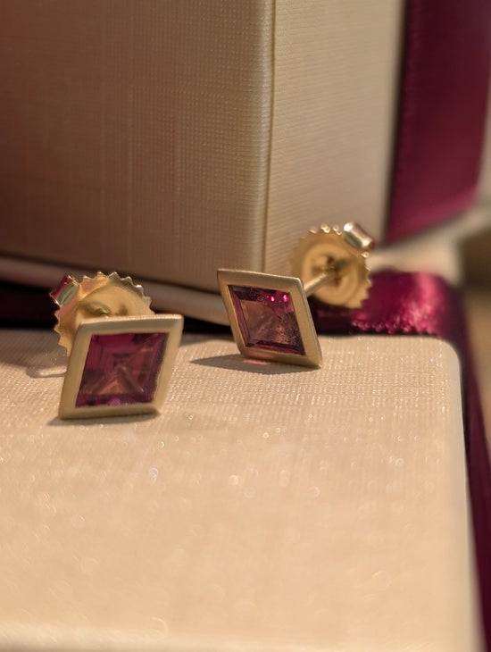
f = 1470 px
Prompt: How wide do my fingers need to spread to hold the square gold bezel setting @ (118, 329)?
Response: Close to 0.8 cm.

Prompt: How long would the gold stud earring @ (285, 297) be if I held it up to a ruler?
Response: Somewhere around 1.4 cm.

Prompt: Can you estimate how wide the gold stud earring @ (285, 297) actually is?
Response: roughly 0.8 cm

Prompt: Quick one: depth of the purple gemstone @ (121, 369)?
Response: I'd say 10.7 cm.

